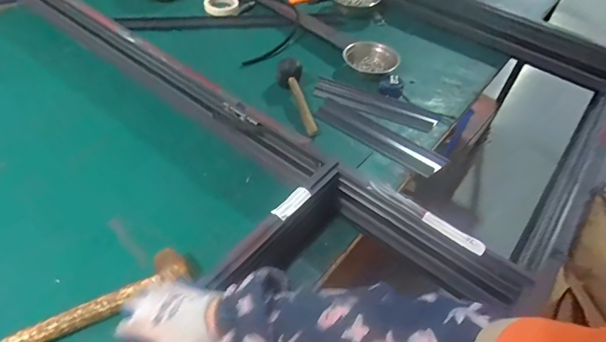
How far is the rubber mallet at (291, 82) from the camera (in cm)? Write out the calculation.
Endpoints: (289, 57), (309, 136)
True span ≈ 19.5 cm
Span in the image = √((309 - 289)² + (136 - 57)²) = 81 px
Focal length ≈ 400 px
Depth = focal length · true span / span in the image = 400 · 19.5 / 81 = 96.3 cm
